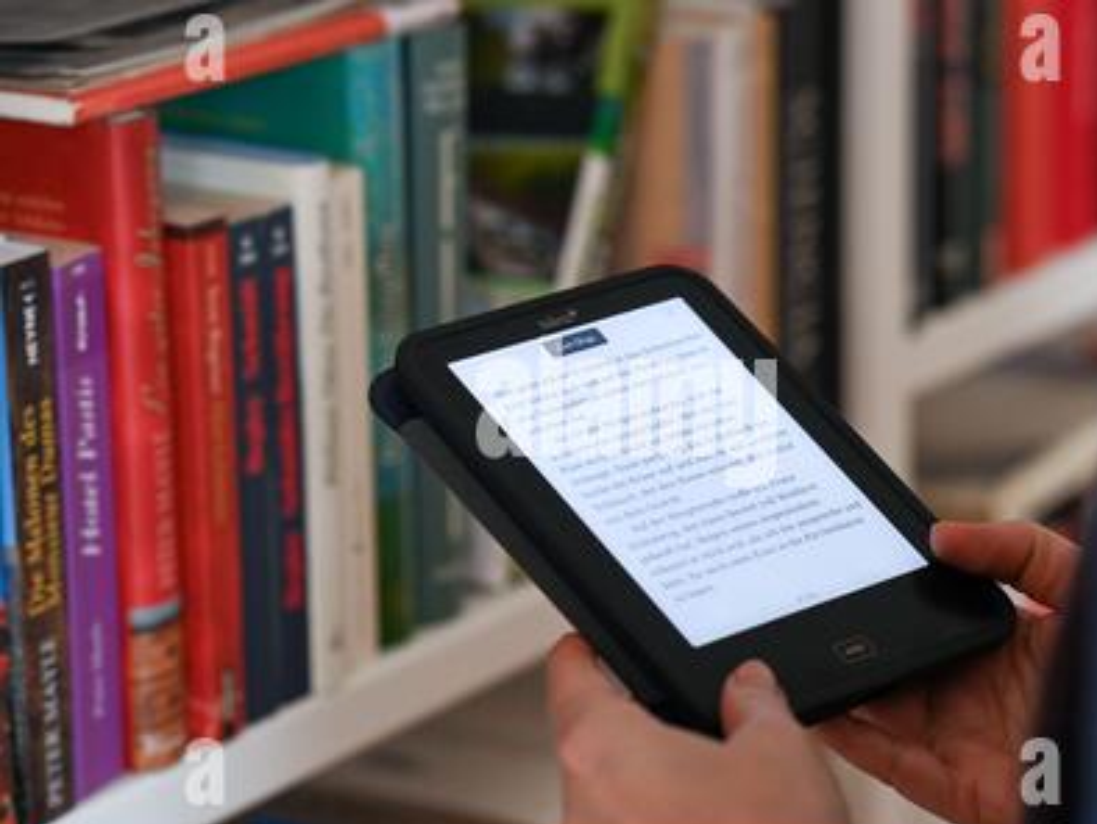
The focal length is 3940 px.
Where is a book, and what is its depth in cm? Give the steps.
Position in the image: (385, 168)
Endpoints: (318, 62), (402, 636)
Size in the image = sqrt((402 - 318)^2 + (636 - 62)^2) = 580 px
Actual size: about 21.2 cm
Depth = focal length * actual size / size in the image = 3940 * 21.2 / 580 = 144.0 cm
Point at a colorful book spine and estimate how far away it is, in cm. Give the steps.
Position in the image: (438, 279)
Endpoints: (438, 29), (438, 619)
Size in the image = 619 - 29 = 590 px
Actual size: about 22.1 cm
Depth = focal length * actual size / size in the image = 3940 * 22.1 / 590 = 147.6 cm
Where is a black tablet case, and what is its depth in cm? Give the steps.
Position in the image: (510, 535)
Endpoints: (374, 382), (675, 722)
Size in the image = sqrt((675 - 374)^2 + (722 - 382)^2) = 454 px
Actual size: about 13.8 cm
Depth = focal length * actual size / size in the image = 3940 * 13.8 / 454 = 119.8 cm
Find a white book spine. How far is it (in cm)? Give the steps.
Position in the image: (313, 363)
Endpoints: (268, 157), (346, 669)
Size in the image = sqrt((346 - 268)^2 + (669 - 157)^2) = 518 px
Actual size: about 18.6 cm
Depth = focal length * actual size / size in the image = 3940 * 18.6 / 518 = 141.5 cm
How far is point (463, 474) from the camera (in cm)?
119.6
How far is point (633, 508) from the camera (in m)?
1.21
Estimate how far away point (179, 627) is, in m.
1.39
